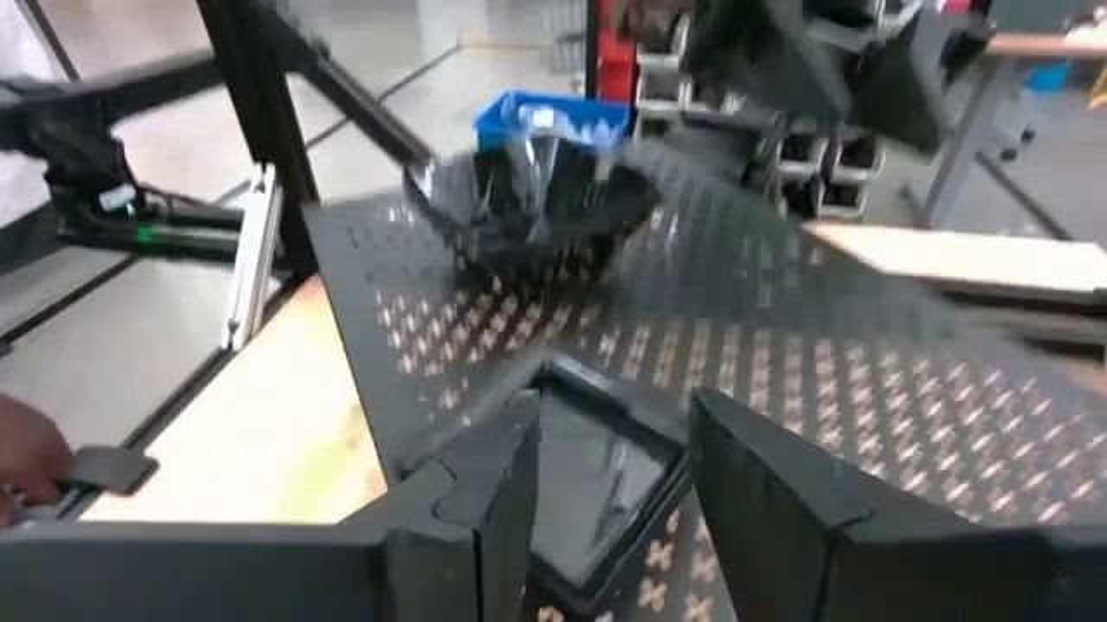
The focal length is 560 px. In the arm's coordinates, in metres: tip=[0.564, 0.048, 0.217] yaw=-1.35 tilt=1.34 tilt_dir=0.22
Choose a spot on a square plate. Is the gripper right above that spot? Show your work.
Square plate: at (595, 493)
Spot straight below the gripper: (602, 575)
Offset right in the picture ~ 0.000 m
Offset up in the picture ~ 0.026 m
Picture right, in the arm's axes = (cos(yaw), sin(yaw)) = (cos(-1.35), sin(-1.35)) = (0.219, -0.976)
Picture up, in the arm's axes = (-sin(yaw), cos(yaw)) = (0.976, 0.219)
Move = offset right * picture right + offset up * picture up = 0.000 * (0.219, -0.976) + 0.026 * (0.976, 0.219) = (0.025, 0.006) m
Target = tip + move = (0.564, 0.048) + (0.025, 0.006) = (0.589, 0.054) m
Length of the move = sqrt(0.025**2 + 0.006**2) = 0.026 m
Lined up (within 0.02 m)? 0.026 >= 0.02, so no
